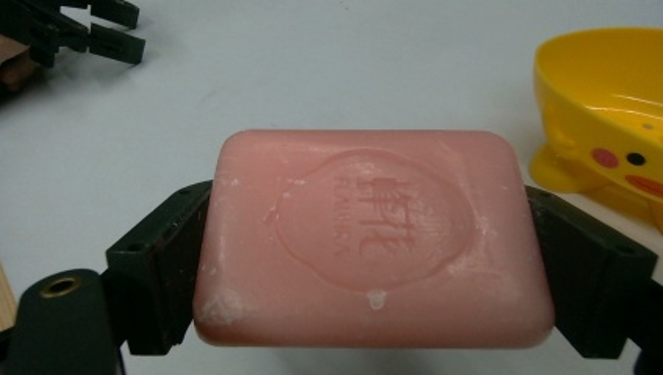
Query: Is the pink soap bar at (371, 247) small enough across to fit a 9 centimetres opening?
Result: Yes
